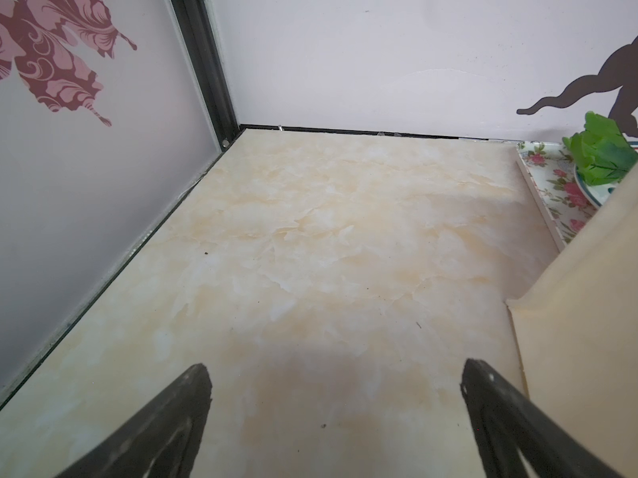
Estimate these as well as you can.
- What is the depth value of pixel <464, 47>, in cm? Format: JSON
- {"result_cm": 33.3}
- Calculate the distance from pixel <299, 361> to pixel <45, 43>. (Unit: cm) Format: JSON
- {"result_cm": 31.9}
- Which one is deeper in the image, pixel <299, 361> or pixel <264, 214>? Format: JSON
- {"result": "pixel <264, 214>"}
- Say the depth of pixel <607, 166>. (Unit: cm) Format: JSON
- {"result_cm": 25.9}
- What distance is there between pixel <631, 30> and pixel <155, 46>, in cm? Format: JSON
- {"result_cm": 57.0}
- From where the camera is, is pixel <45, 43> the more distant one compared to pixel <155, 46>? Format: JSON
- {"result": false}
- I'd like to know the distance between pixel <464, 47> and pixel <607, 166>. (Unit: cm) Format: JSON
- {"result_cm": 21.2}
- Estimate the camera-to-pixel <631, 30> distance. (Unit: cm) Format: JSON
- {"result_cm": 28.9}
